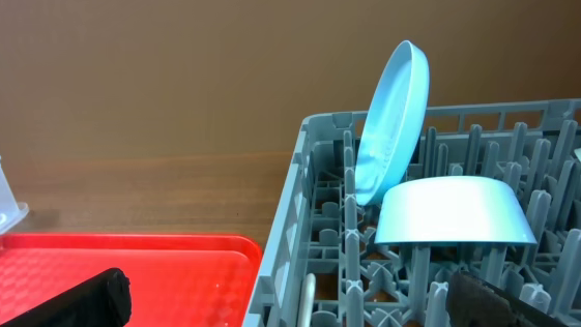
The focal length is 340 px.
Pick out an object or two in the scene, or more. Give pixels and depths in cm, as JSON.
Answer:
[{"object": "handle", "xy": [307, 308], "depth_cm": 27.0}]

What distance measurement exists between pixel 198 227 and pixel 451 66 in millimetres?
466

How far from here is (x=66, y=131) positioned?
2.247 feet

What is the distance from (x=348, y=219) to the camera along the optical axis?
31.1 cm

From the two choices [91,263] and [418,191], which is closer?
[418,191]

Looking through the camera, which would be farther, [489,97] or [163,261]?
[489,97]

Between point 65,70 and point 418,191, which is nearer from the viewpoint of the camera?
point 418,191

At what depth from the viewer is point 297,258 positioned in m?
0.303

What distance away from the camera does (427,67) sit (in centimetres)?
31.0

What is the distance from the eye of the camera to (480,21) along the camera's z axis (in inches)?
20.23

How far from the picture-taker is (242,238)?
391 mm

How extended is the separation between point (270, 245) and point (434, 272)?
15.7 cm

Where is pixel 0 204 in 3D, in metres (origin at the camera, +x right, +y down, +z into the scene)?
(-0.430, 0.061, 0.490)

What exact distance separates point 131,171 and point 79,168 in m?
0.135

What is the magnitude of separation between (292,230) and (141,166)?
47.0 centimetres

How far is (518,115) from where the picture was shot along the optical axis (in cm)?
47.3

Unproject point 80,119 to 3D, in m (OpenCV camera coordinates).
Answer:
(-0.423, -0.089, 0.667)

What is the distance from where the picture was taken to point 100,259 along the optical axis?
40.3cm
